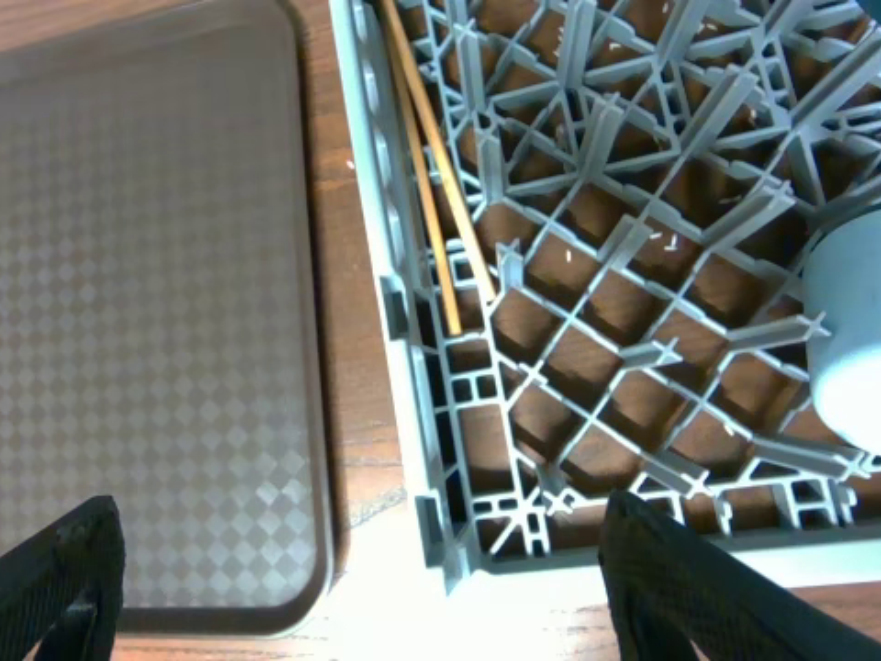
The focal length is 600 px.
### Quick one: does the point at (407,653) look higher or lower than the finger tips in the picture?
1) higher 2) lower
2)

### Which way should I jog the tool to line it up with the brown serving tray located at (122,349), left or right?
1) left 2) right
1)

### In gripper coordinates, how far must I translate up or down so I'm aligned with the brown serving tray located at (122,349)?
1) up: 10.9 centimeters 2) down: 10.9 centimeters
2)

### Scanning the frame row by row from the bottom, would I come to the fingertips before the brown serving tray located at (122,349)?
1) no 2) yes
2)

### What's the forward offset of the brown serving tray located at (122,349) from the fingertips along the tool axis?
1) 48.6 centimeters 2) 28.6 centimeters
2)

